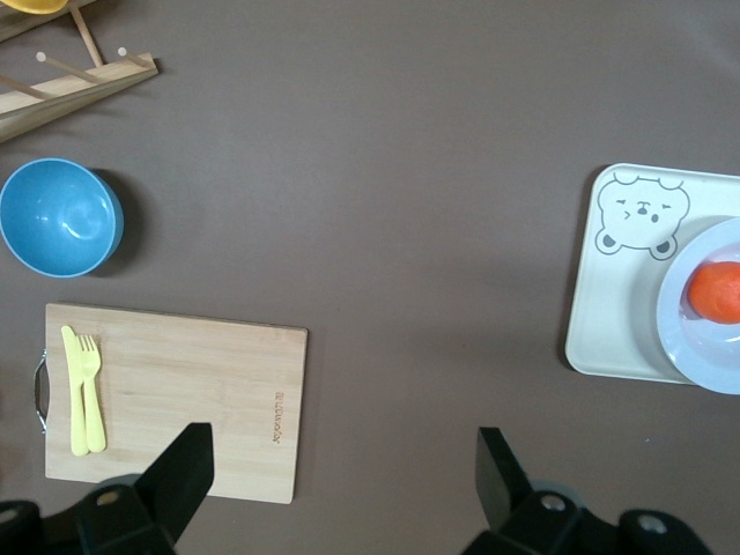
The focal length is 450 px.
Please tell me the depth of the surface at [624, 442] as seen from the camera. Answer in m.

From where the picture was taken, the surface at [624, 442] is about 0.592 m away.

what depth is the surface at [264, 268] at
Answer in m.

The depth of the surface at [264, 268] is 0.563 m.

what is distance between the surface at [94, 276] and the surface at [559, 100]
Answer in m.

The surface at [94, 276] and the surface at [559, 100] sit about 0.618 m from each other.

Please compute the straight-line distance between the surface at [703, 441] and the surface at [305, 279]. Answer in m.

Straight-line distance, the surface at [703, 441] to the surface at [305, 279]: 0.568 m.

